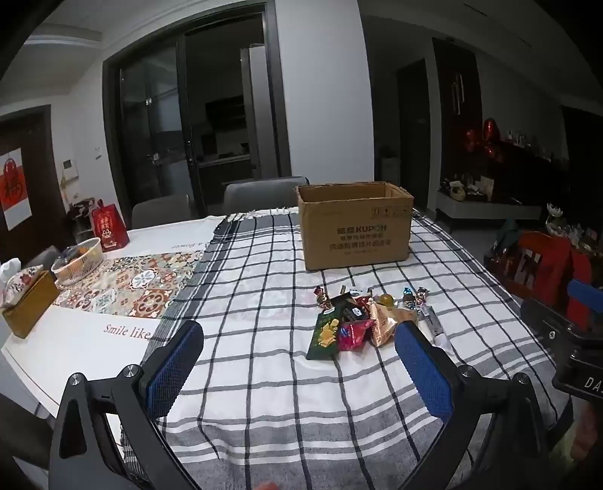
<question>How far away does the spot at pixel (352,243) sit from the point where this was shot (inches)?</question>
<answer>about 18 inches</answer>
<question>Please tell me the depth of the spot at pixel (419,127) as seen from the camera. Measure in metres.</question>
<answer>about 2.49 metres</answer>
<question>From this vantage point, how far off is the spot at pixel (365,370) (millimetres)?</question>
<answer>about 275 millimetres</answer>
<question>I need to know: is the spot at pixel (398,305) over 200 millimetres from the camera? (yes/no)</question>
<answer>yes</answer>
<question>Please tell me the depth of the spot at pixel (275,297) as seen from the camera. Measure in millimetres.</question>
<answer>about 429 millimetres</answer>
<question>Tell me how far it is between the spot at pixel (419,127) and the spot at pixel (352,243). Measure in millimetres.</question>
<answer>about 3063 millimetres</answer>
